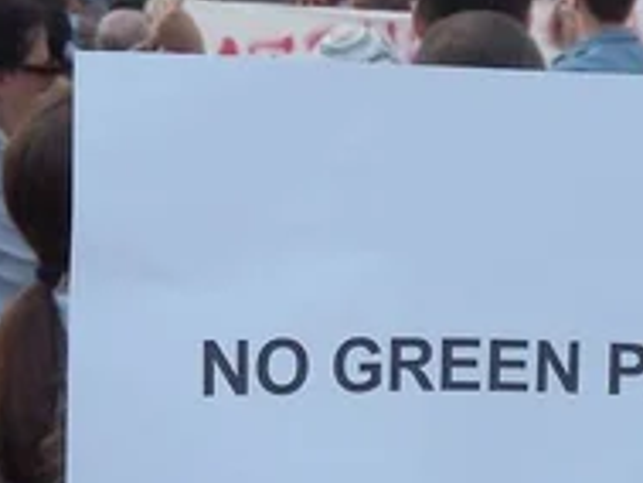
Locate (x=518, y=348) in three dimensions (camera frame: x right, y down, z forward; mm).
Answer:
(156, 85, 1235)

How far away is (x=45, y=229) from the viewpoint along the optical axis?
257 centimetres

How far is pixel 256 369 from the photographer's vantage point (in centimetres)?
124

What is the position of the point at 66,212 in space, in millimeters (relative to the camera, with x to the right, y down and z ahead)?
(-399, -47, 2560)

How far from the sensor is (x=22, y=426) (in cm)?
252

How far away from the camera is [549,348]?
1235 mm

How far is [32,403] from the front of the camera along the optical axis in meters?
2.52

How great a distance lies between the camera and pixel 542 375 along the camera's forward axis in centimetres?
124

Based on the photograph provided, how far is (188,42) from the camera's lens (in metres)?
5.06

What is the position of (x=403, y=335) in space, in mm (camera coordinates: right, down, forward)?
(65, 74, 1240)

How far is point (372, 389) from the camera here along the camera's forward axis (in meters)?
1.24

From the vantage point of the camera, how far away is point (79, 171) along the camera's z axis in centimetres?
122

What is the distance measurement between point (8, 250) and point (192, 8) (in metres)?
2.16
